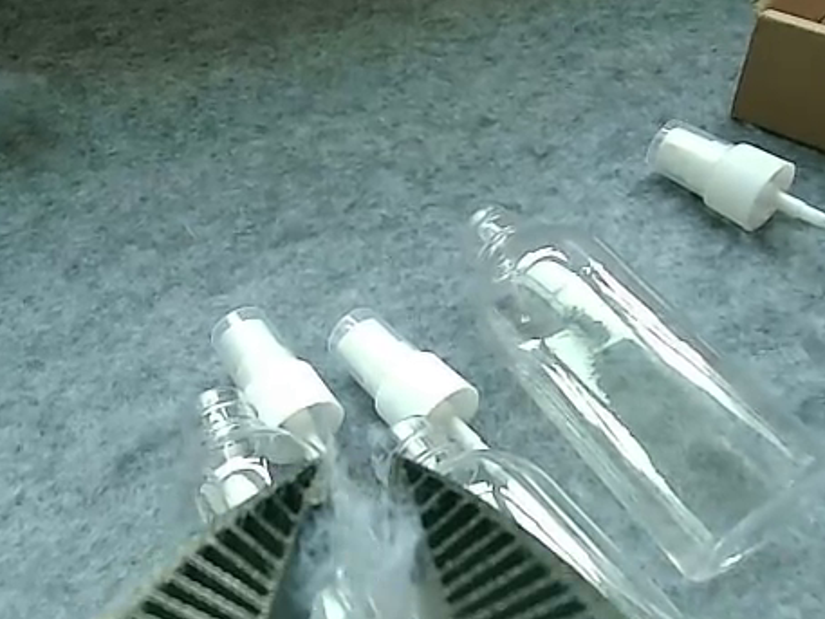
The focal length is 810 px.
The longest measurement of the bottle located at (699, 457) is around 13 cm.
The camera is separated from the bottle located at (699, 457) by 21 cm.
